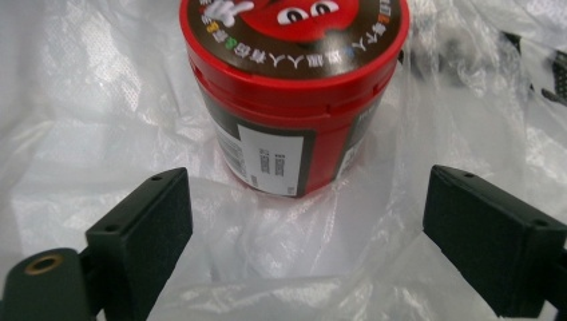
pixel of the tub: (294, 86)
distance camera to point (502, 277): 66 millimetres.
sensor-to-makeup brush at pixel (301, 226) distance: Makeup brush not visible.
